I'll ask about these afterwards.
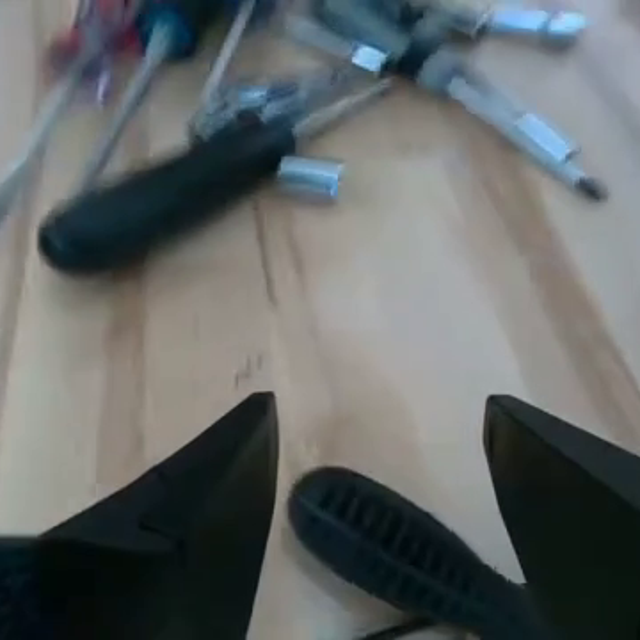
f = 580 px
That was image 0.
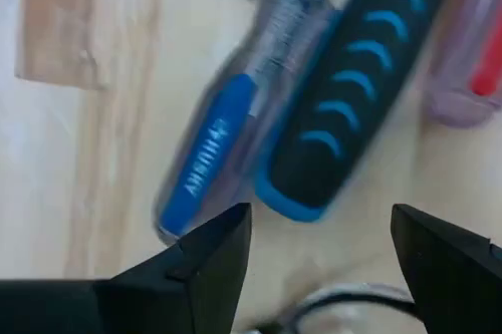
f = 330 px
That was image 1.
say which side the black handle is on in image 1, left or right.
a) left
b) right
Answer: b
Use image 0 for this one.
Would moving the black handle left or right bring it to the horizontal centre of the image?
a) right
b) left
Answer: a
